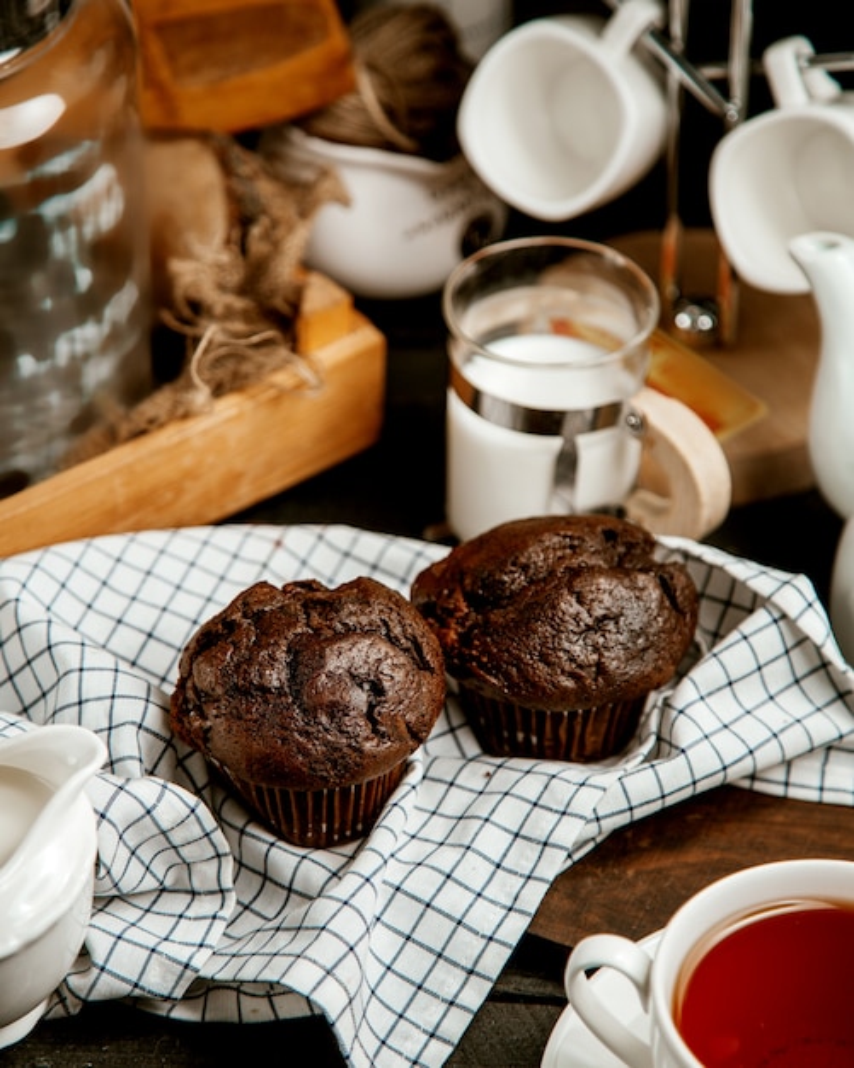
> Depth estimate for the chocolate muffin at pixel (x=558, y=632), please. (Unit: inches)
28.5 inches or so.
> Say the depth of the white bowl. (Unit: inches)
Somewhere near 36.7 inches.
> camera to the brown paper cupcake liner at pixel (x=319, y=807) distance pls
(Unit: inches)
About 28.0 inches.
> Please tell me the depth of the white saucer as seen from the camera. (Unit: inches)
Somewhere near 25.5 inches.
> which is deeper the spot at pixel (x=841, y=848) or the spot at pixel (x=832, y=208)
That would be the spot at pixel (x=832, y=208).
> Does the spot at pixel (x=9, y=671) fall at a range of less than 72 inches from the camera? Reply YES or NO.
YES.
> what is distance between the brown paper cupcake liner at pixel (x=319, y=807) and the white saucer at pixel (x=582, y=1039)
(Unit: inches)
Best guess: 4.6 inches.
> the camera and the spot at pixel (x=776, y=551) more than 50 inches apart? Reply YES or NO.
NO.
